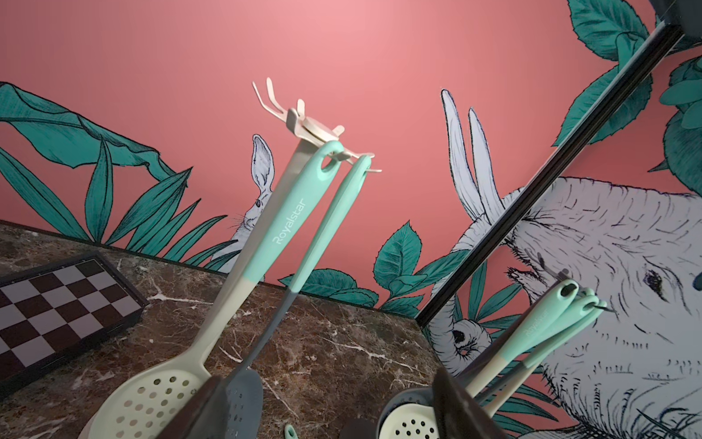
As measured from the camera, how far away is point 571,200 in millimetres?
838

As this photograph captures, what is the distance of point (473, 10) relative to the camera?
1.973ft

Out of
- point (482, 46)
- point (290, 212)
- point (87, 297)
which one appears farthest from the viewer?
point (482, 46)

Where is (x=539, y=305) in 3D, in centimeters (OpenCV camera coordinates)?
(20.6, 8.9, 35.0)

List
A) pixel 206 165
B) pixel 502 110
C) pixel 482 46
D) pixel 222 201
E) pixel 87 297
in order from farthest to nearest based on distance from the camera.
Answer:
pixel 502 110 > pixel 482 46 > pixel 222 201 > pixel 206 165 > pixel 87 297

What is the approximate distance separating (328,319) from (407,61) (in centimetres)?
56.0

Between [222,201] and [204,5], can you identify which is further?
[222,201]

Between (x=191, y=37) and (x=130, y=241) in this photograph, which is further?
(x=130, y=241)

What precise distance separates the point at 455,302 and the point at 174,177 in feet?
2.879

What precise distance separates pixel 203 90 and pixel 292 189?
0.408 m

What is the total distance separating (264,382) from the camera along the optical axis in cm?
49.4

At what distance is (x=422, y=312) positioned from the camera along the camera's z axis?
105.2 centimetres

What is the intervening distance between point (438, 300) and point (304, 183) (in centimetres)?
94.4

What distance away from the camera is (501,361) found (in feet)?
1.190

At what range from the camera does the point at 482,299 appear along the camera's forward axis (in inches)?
37.10

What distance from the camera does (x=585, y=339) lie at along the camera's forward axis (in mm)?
733

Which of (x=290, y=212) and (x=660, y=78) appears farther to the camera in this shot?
(x=660, y=78)

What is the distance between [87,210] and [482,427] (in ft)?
2.145

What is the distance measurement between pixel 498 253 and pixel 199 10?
3.045 ft

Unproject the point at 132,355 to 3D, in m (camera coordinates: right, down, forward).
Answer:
(-0.311, 0.181, 0.402)

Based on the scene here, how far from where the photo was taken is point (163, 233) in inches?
22.43

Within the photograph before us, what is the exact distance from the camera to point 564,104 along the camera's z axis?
80.1cm

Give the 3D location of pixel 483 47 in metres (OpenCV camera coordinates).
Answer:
(0.272, -0.336, 0.650)
